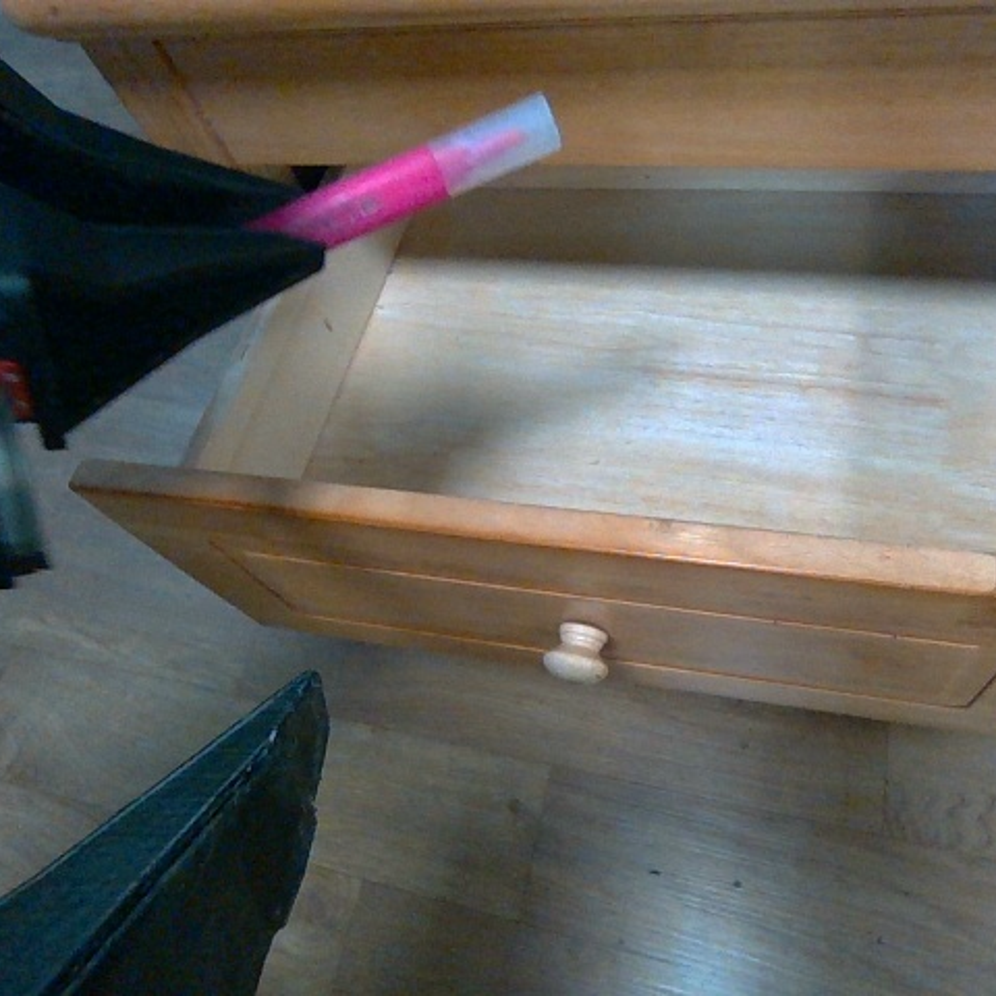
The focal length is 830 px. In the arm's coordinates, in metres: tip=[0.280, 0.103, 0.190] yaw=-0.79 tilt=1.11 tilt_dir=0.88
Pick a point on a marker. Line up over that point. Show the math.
Marker: at (407, 175)
Where the gripper would land: (734, 979)
Error right in the image ≈ -0.066 m
Error up in the image ≈ 0.165 m
Image right, in the arm's axes = (cos(yaw), sin(yaw)) = (cos(-0.79), sin(-0.79)) = (0.704, -0.710)
Image up, in the arm's axes = (-sin(yaw), cos(yaw)) = (0.710, 0.704)
Move = error right × image right + error up × image up = -0.066 × (0.704, -0.710) + 0.165 × (0.710, 0.704) = (0.071, 0.163) m
Goal = tip + move = (0.280, 0.103) + (0.071, 0.163) = (0.351, 0.266) m
Length of the move = √(0.071² + 0.163²) = 0.178 m
Lined up already (within 0.02 m)? 0.178 ≥ 0.02, so no
